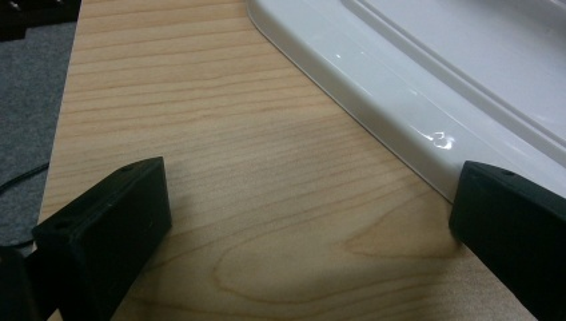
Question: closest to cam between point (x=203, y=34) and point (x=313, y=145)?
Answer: Point (x=313, y=145)

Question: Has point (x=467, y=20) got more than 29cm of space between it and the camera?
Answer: No

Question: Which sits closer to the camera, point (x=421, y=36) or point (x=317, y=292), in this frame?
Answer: Point (x=317, y=292)

